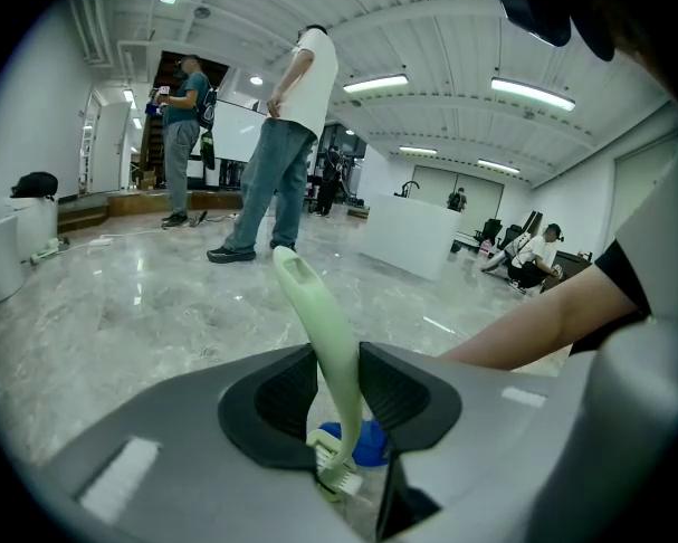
- Camera distance of the white counter at x=413, y=235?
- around 1.24 m
- Camera distance of pixel x=288, y=168?
- around 0.92 m
- Camera distance of pixel x=452, y=125?
- around 2.67 m
